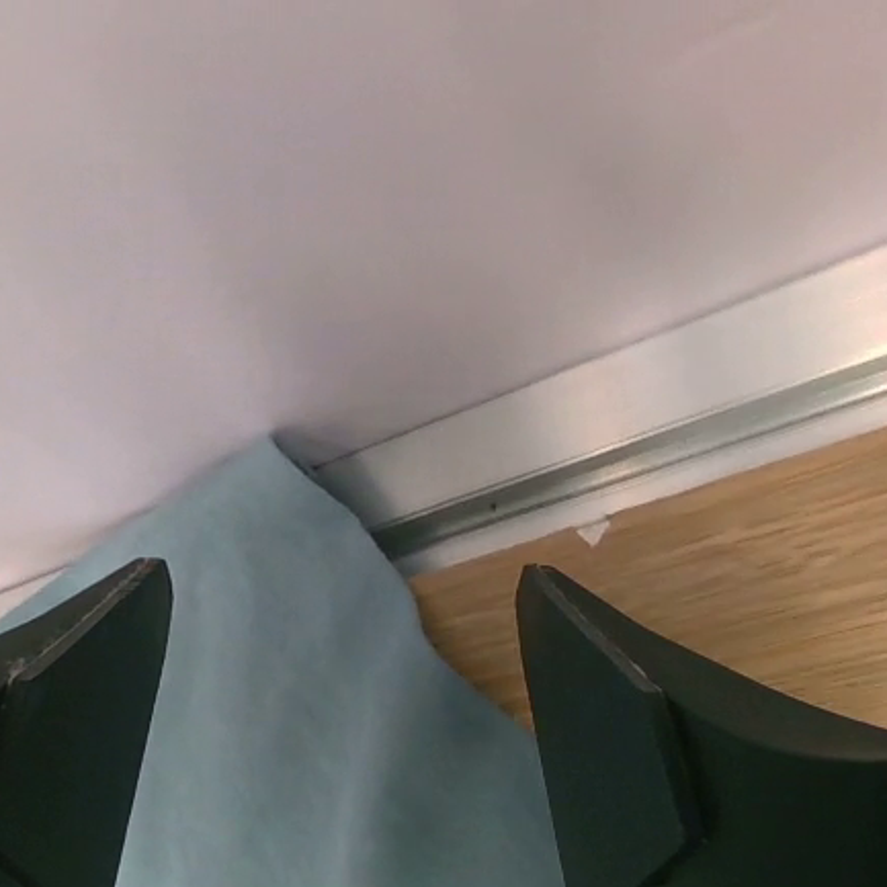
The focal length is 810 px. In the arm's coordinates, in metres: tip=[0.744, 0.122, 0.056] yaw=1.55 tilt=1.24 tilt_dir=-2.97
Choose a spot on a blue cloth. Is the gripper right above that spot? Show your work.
Blue cloth: pixel (343, 818)
Spot straight below the gripper: (387, 604)
Error right in the image ≈ -0.011 m
Error up in the image ≈ -0.042 m
Image right, in the arm's axes = (cos(yaw), sin(yaw)) = (cos(1.55), sin(1.55)) = (0.021, 1.000)
Image up, in the arm's axes = (-sin(yaw), cos(yaw)) = (-1.000, 0.021)
Move = error right × image right + error up × image up = -0.011 × (0.021, 1.000) + (-0.042) × (-1.000, 0.021) = (0.042, -0.012) m
Target = tip + move = (0.744, 0.122) + (0.042, -0.012) = (0.786, 0.110) m
Length of the move = √(0.042² + (-0.012)²) = 0.044 m
Lined up (within 0.02 m)? 0.044 ≥ 0.02, so no
